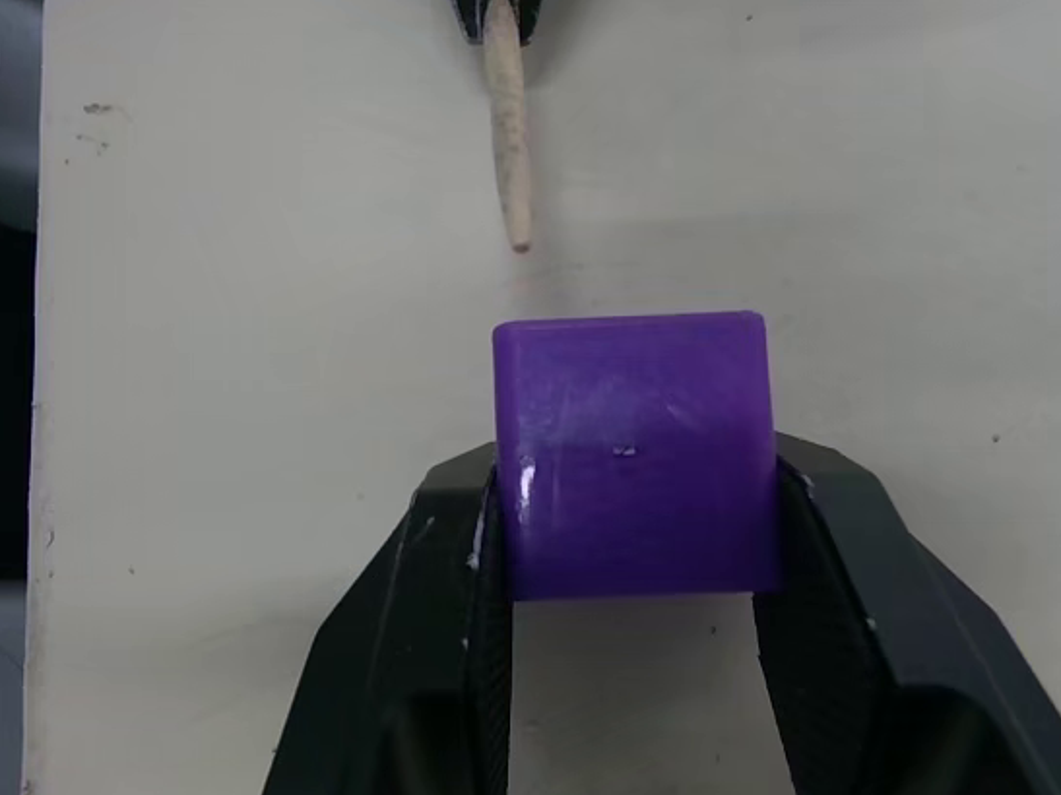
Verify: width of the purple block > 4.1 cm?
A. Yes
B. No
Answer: B
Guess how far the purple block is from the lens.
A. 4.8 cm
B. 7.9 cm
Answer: B
